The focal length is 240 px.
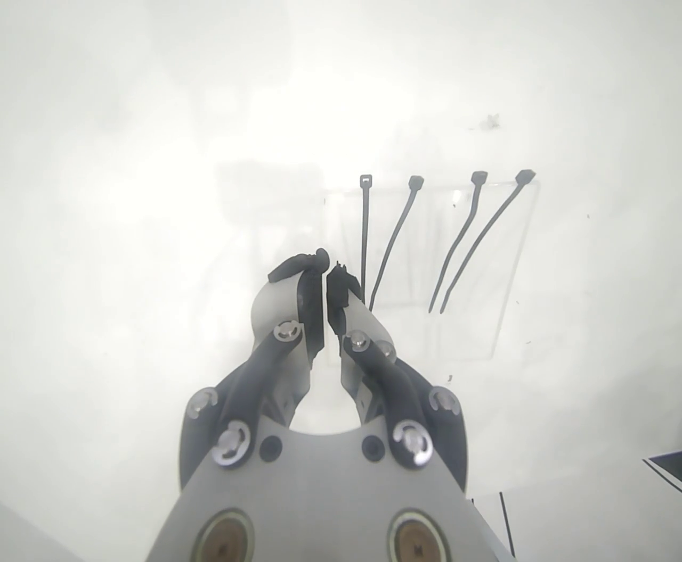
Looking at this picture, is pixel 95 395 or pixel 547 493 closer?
pixel 95 395

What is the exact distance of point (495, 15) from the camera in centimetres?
13.1

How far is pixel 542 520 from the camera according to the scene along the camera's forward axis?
1.083 ft

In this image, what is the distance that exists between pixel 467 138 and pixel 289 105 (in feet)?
0.373

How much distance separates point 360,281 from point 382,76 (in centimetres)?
12.9

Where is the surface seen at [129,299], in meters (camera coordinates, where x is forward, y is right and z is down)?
(0.183, -0.152, 0.016)

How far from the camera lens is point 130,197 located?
0.158 metres

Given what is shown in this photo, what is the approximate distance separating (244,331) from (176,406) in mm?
106

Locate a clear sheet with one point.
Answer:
(479, 324)

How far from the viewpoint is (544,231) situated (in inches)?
6.99

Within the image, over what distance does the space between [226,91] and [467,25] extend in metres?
0.141

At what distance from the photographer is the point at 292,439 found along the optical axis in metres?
0.061

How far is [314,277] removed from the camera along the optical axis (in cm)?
12.7

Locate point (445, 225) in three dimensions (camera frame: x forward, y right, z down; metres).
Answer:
(0.172, 0.085, -0.039)

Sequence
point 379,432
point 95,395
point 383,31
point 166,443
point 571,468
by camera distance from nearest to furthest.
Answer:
point 379,432, point 383,31, point 95,395, point 166,443, point 571,468

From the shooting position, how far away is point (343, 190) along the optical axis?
16.1 cm

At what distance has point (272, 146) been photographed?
15.0cm

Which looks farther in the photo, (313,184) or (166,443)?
(166,443)
